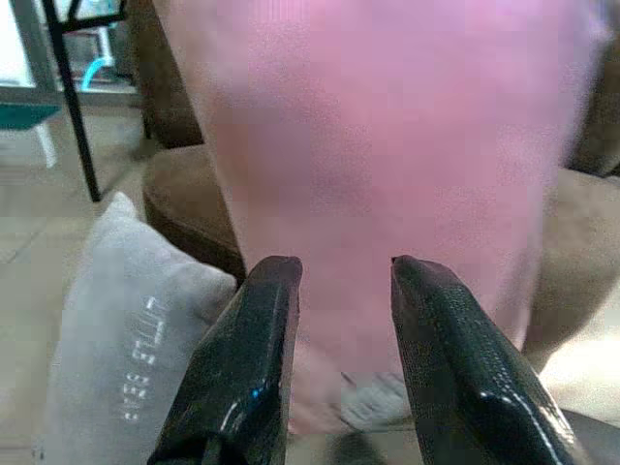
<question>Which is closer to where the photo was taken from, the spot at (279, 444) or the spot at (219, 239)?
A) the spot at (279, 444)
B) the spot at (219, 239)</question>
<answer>A) the spot at (279, 444)</answer>
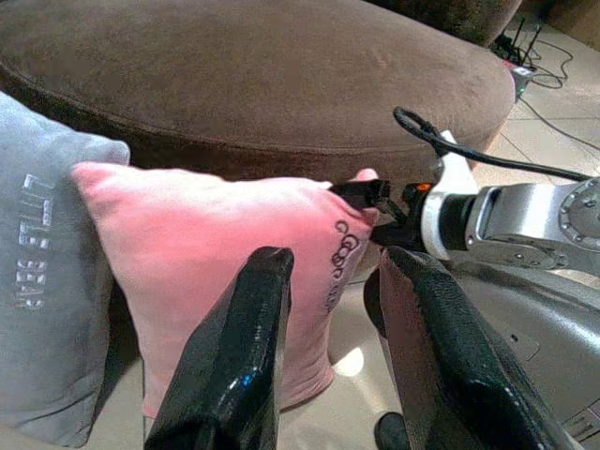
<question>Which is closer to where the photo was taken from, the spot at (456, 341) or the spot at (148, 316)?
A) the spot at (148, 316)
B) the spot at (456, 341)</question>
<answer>B) the spot at (456, 341)</answer>
